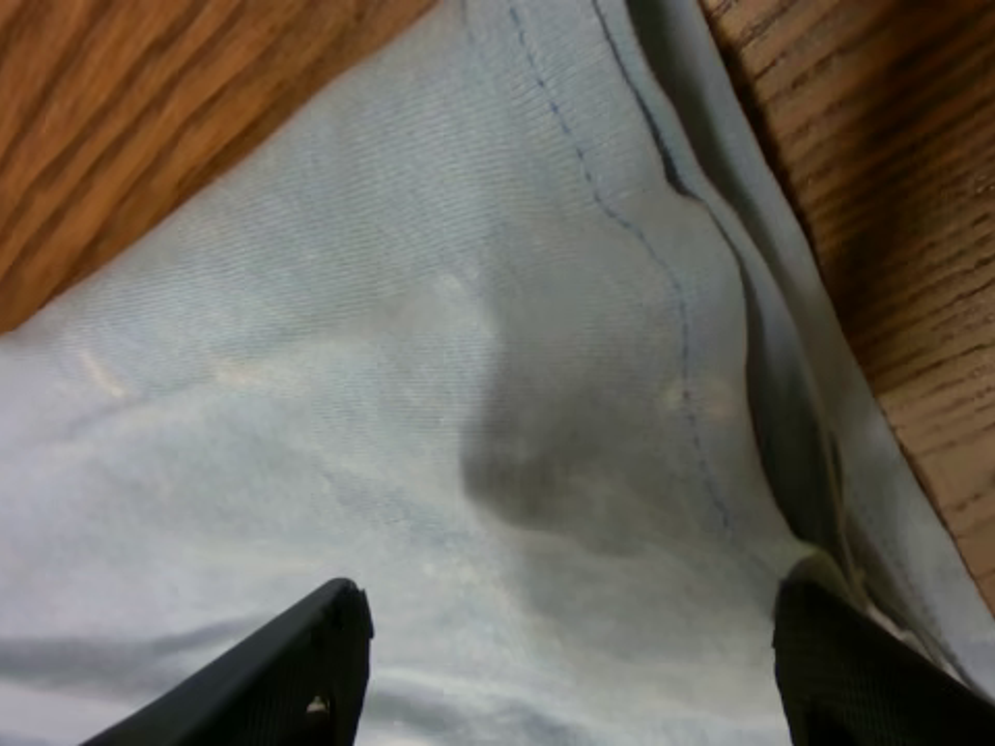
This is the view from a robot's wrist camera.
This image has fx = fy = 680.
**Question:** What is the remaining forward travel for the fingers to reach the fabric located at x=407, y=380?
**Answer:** around 4.2 cm

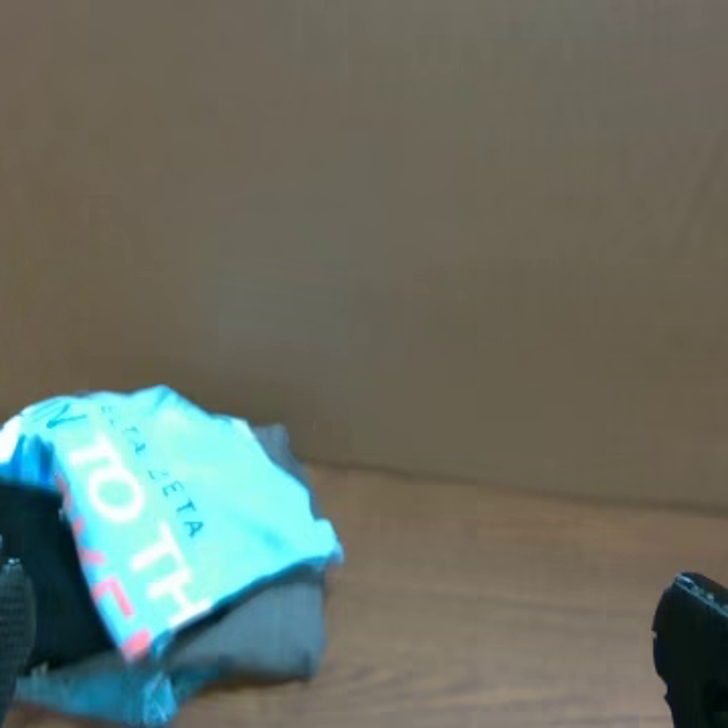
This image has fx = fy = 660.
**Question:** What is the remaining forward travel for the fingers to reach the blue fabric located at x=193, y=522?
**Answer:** around 29.1 cm

